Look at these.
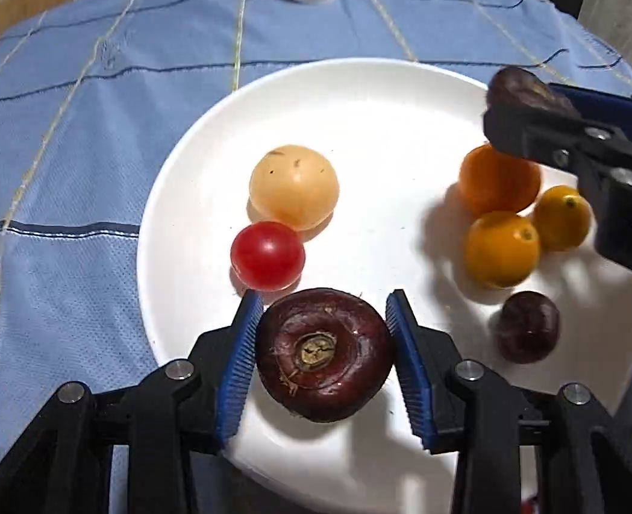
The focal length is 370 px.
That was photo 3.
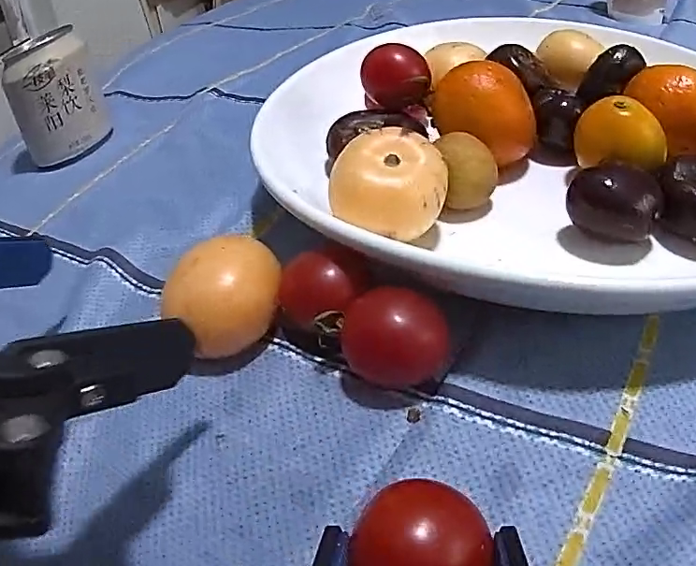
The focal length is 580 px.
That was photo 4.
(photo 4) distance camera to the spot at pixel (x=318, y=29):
49.8 cm
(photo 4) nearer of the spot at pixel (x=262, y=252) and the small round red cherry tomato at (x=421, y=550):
The small round red cherry tomato at (x=421, y=550)
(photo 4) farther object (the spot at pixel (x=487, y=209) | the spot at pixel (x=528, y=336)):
The spot at pixel (x=487, y=209)
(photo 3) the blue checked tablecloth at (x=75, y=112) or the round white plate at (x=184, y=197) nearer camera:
The round white plate
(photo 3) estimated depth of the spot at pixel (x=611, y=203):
6.1 cm
